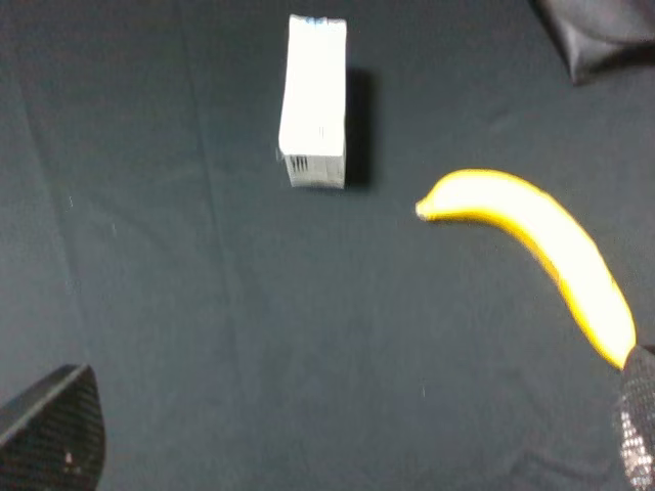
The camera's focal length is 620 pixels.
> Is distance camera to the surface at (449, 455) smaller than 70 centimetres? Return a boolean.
True
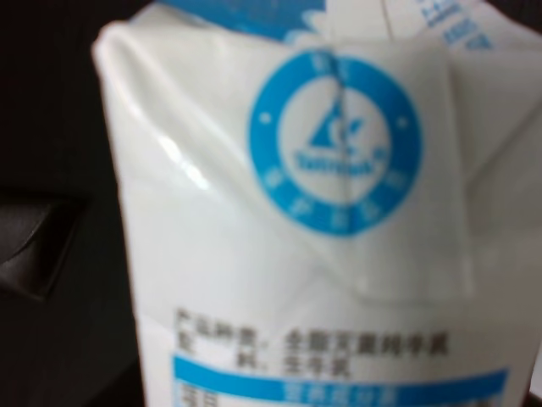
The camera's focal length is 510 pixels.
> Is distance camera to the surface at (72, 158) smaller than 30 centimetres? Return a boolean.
False
